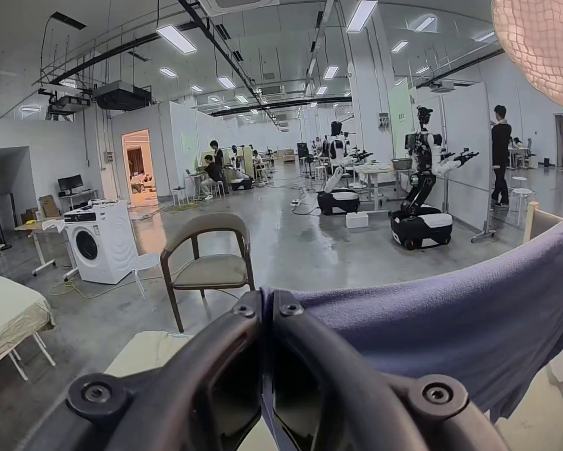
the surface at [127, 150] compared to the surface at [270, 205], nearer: the surface at [270, 205]
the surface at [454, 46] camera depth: 532 cm
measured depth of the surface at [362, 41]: 462 cm
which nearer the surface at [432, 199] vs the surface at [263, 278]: the surface at [263, 278]
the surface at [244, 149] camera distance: 680 cm
